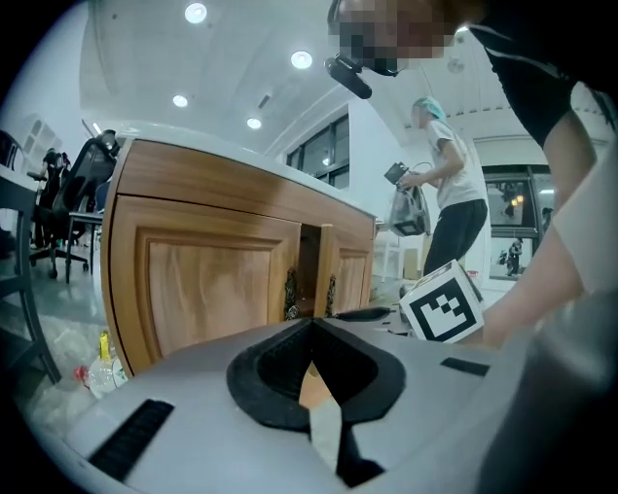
> Which is more close to camera, pixel column 278, row 121 or pixel column 248, row 182?
pixel column 248, row 182
> Determine whether pixel column 360, row 169 or pixel column 225, row 263 is closer to the camera.
pixel column 225, row 263
> How far would I have to move to get from pixel column 360, row 169 to pixel column 278, row 121 in a straight line?
approximately 144.3 inches
